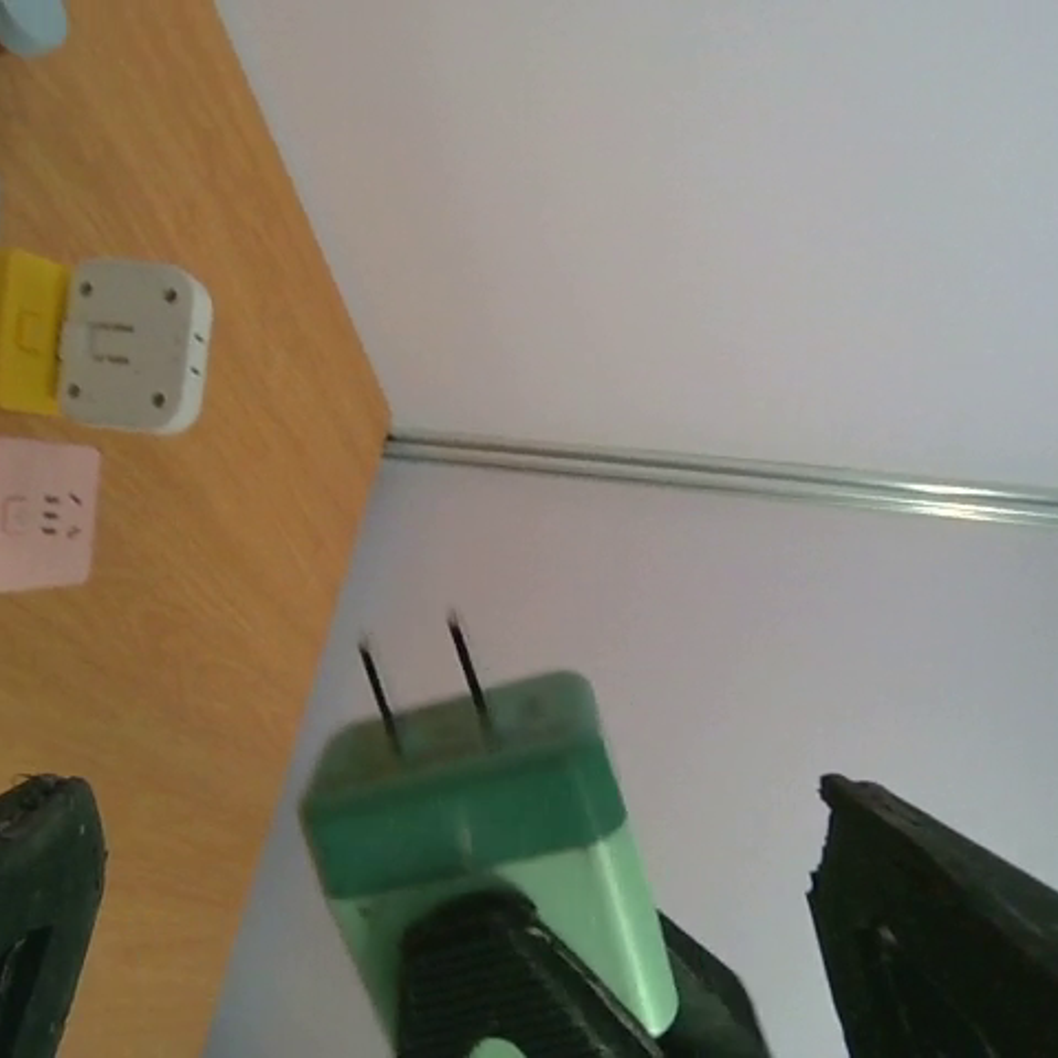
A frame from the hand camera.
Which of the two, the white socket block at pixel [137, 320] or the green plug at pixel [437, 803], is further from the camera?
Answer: The white socket block.
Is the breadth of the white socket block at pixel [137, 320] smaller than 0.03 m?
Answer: No.
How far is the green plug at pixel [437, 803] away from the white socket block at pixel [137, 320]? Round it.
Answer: 11 in.
